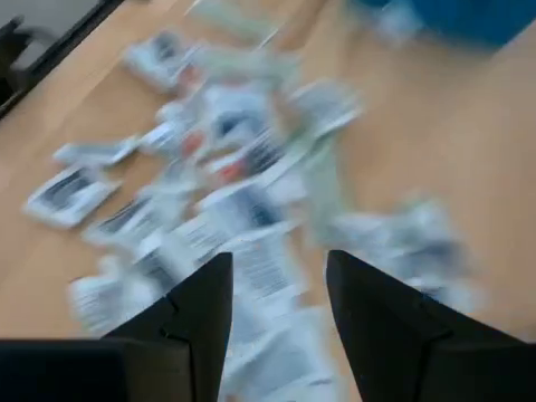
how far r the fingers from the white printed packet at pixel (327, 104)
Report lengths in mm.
225 mm
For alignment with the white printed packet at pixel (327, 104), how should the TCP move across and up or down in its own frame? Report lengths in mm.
right: 57 mm, up: 27 mm
